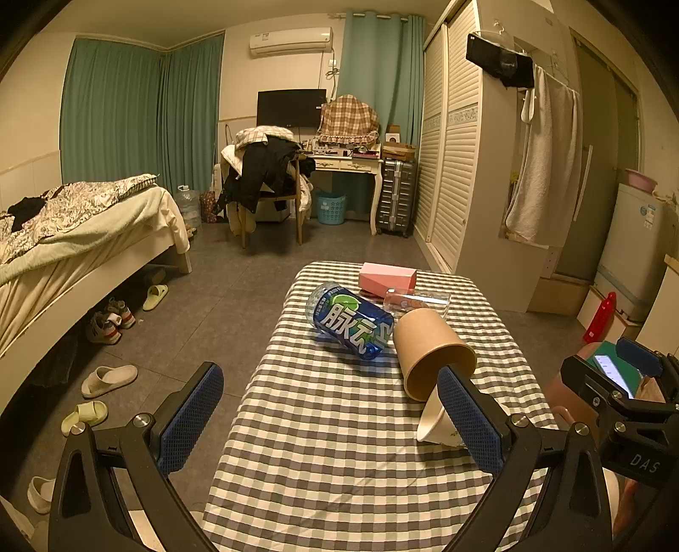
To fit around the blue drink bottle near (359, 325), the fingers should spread 2.4 in.
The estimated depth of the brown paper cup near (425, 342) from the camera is 9.9 in.
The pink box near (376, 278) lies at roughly 17.3 in from the camera.
